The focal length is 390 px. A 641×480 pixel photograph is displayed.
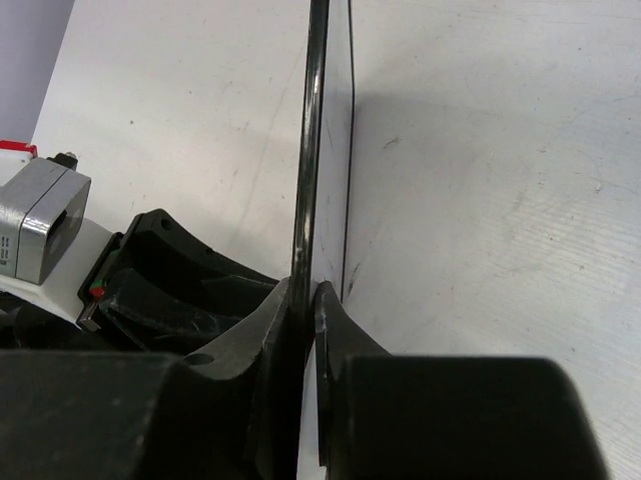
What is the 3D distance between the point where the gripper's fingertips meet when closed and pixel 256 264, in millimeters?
221

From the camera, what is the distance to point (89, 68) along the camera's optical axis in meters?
0.556

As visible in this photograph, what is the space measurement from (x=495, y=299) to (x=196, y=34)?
41.9cm

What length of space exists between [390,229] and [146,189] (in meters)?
0.308

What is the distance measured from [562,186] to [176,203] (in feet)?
1.185

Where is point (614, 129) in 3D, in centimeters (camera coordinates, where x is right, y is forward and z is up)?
(17.7, 23.3, 7.0)

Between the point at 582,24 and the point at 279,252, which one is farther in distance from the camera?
the point at 279,252

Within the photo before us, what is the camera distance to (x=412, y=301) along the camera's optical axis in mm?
286

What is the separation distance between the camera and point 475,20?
0.928 feet

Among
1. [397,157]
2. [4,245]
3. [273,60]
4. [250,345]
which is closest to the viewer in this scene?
[250,345]

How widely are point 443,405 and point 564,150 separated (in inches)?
10.54

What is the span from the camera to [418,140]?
29.6 centimetres

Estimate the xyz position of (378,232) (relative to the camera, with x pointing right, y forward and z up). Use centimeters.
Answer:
(4.4, 30.5, 1.1)

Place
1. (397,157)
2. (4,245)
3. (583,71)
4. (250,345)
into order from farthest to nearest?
(397,157) > (583,71) > (4,245) > (250,345)

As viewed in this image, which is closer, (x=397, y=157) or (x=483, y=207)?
(x=483, y=207)

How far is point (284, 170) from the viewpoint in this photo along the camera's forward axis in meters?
0.357

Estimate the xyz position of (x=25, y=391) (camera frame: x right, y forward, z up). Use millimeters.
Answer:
(-25, 33, -12)

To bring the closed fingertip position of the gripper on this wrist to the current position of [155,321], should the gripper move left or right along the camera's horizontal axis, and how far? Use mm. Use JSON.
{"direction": "left", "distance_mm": 76}

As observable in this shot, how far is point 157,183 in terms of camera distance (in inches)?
17.73

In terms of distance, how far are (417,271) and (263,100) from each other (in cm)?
22.4

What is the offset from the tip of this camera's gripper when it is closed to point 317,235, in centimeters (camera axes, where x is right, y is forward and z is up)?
(0.5, -2.9, 2.0)

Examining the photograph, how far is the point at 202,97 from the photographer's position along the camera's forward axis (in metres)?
0.425

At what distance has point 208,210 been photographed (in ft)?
1.321

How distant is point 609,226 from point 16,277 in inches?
12.32

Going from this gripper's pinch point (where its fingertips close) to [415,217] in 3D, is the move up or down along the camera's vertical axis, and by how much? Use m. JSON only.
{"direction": "up", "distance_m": 0.038}

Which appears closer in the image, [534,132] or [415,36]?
[534,132]

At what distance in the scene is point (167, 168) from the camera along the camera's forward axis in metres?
0.443
